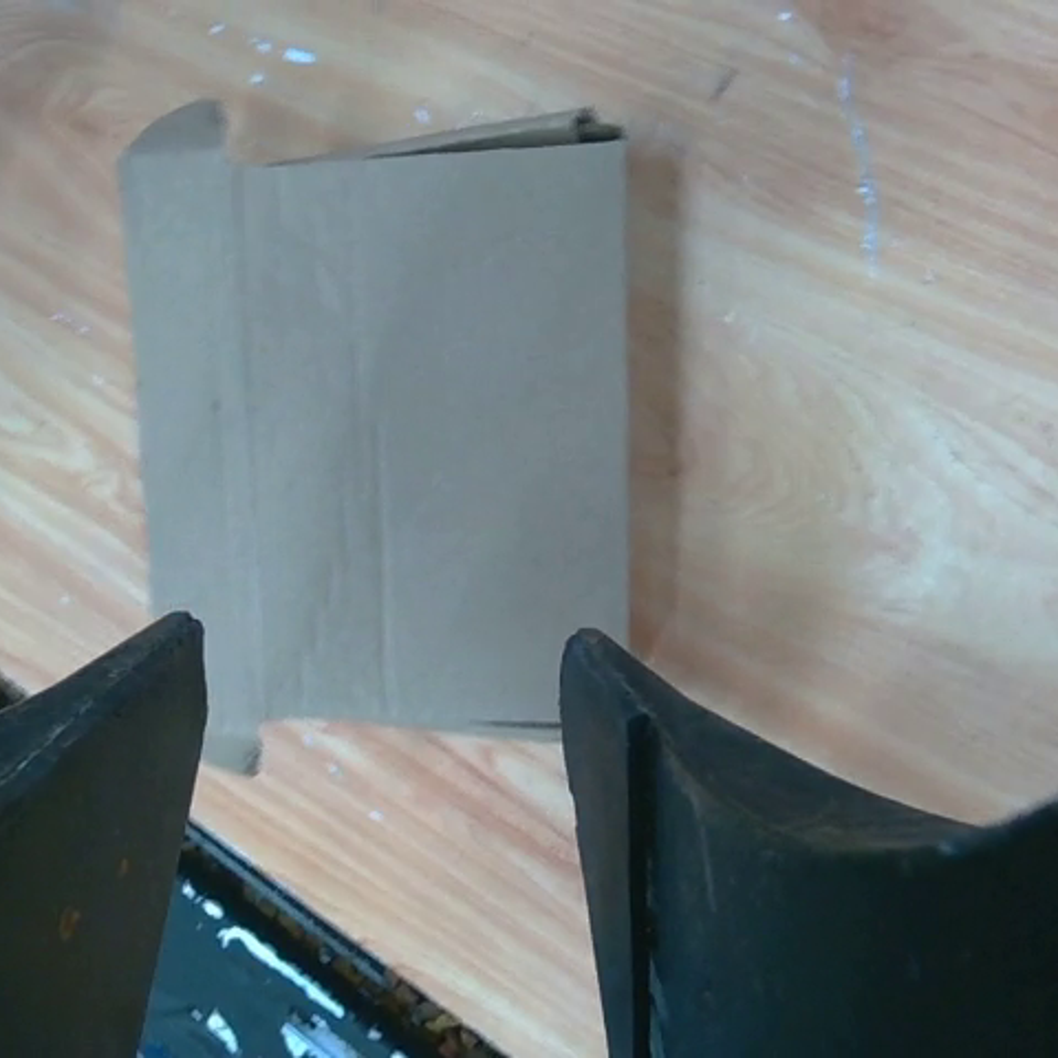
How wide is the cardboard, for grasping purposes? approximately 10.6 cm
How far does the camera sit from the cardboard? approximately 20.1 cm
